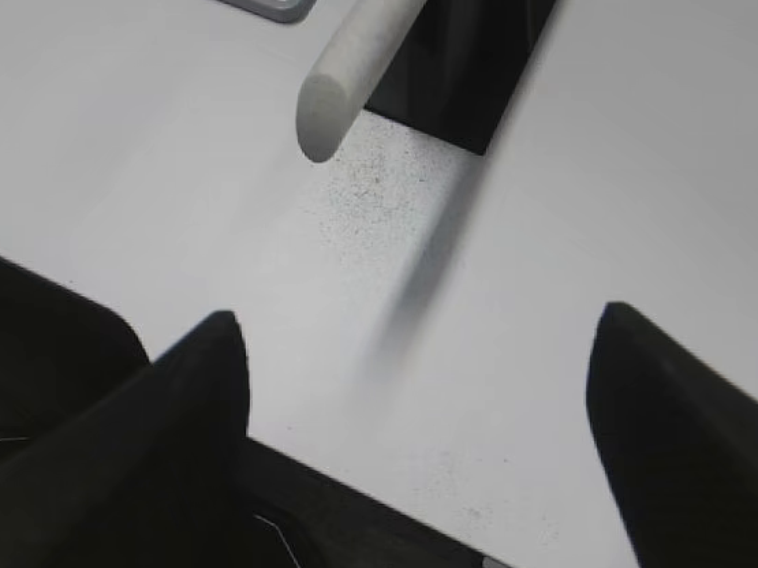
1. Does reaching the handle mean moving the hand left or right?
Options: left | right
left
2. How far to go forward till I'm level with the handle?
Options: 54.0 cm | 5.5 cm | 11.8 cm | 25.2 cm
11.8 cm
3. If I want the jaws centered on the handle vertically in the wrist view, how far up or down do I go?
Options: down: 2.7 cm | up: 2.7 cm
up: 2.7 cm
